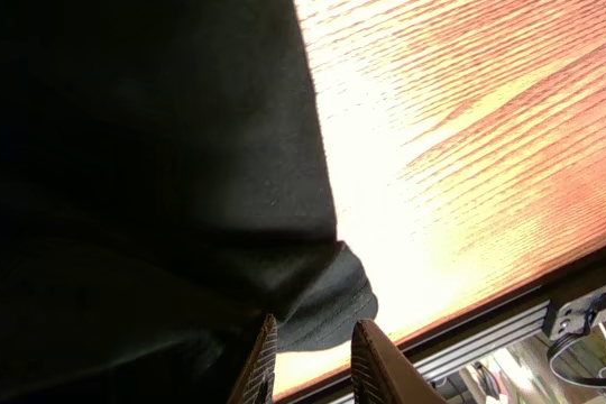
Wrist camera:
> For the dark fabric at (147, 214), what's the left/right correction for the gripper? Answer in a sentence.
To be in line with the dark fabric at (147, 214), the fingertips should slide 6.6 cm left.
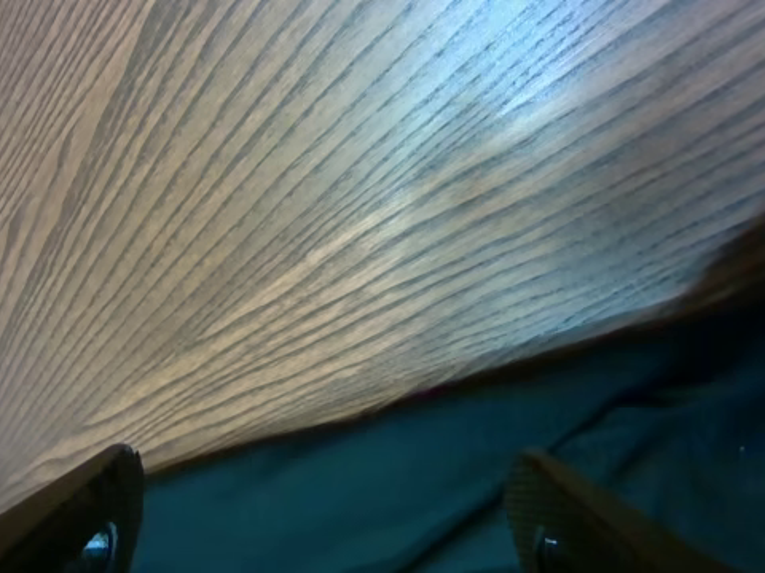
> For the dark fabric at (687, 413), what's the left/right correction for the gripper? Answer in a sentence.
To be in line with the dark fabric at (687, 413), the fingertips should slide 12.4 cm right.
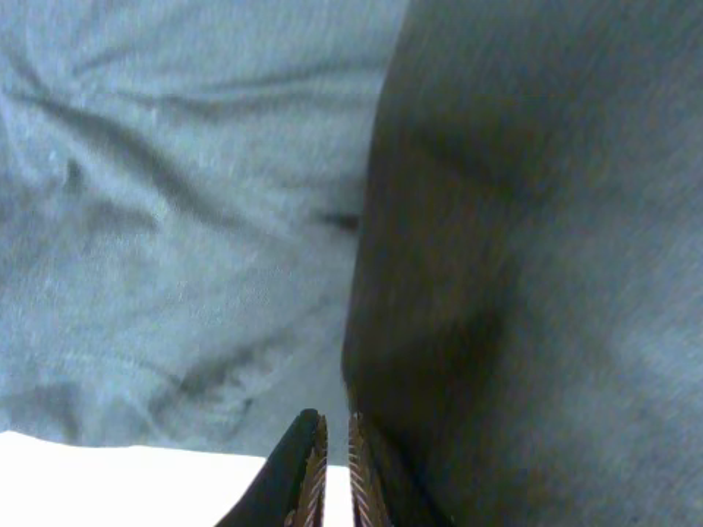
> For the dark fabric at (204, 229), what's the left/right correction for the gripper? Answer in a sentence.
To be in line with the dark fabric at (204, 229), the fingertips should slide 4.6 cm left.
